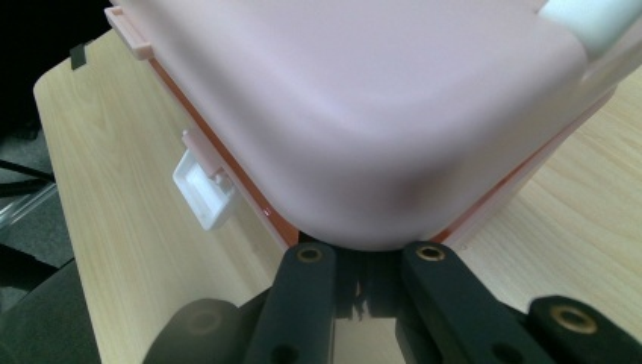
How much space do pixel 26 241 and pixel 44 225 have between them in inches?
3.04

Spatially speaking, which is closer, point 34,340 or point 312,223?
point 312,223

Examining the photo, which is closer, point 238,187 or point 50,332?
point 238,187

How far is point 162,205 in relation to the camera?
0.313m

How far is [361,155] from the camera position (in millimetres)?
65

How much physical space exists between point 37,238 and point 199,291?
126.1 centimetres

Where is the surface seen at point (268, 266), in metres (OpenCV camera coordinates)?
(-0.042, 0.068, 0.264)

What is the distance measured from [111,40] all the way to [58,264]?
96.3 cm

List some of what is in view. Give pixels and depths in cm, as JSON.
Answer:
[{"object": "latch", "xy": [203, 187], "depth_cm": 17.6}]

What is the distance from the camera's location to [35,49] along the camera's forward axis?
1049 millimetres

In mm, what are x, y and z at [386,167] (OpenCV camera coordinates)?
(13, -3, 65)

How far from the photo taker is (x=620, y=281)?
0.207 metres

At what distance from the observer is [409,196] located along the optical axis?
6.9 cm

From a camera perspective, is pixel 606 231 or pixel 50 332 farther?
pixel 50 332

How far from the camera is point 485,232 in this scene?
237 mm

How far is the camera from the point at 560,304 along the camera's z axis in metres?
0.058

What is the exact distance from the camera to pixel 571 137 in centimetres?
25.1

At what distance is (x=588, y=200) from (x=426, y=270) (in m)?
0.233
